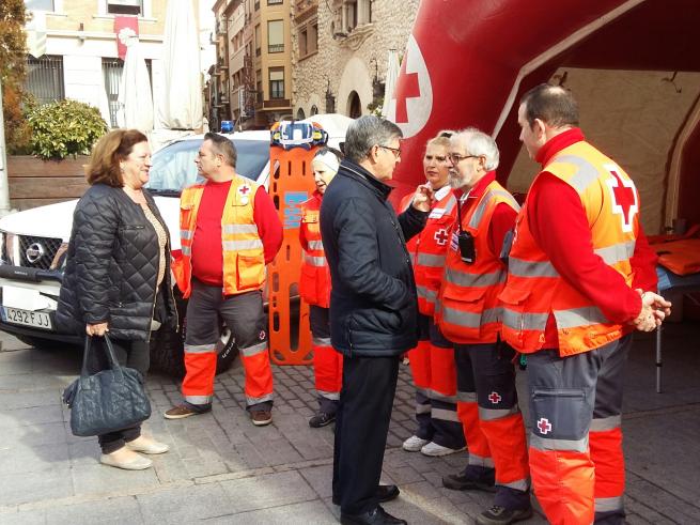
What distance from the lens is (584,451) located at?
9.53 feet

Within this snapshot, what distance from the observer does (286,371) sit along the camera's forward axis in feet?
20.5

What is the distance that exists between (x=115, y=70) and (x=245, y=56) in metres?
31.7

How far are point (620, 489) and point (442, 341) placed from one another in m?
1.28

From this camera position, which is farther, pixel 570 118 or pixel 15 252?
pixel 15 252

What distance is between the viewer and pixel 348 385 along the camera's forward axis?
340cm

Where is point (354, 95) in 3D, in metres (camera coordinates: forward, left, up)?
(31.70, -0.18, 6.84)

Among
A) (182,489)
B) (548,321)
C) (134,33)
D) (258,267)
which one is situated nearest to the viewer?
(548,321)

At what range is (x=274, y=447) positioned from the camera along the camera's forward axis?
4.59 m

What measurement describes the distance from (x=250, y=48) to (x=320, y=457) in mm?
54800

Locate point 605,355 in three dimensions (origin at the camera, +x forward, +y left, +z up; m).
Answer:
(3.06, -1.02, -0.37)

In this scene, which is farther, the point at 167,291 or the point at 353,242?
the point at 167,291

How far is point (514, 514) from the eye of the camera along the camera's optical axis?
11.7ft

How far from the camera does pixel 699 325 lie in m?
7.62

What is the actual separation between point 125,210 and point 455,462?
2.25m

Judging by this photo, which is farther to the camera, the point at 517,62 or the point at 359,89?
the point at 359,89

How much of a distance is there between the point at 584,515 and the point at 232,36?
227ft

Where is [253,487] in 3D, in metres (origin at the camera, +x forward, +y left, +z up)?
(4.01, 0.50, -1.16)

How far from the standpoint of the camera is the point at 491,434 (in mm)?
3610

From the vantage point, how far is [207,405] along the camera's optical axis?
17.0 ft

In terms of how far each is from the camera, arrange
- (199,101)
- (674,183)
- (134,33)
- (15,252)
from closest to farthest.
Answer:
1. (15,252)
2. (674,183)
3. (199,101)
4. (134,33)

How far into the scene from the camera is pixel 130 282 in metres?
4.10

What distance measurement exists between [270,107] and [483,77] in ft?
150
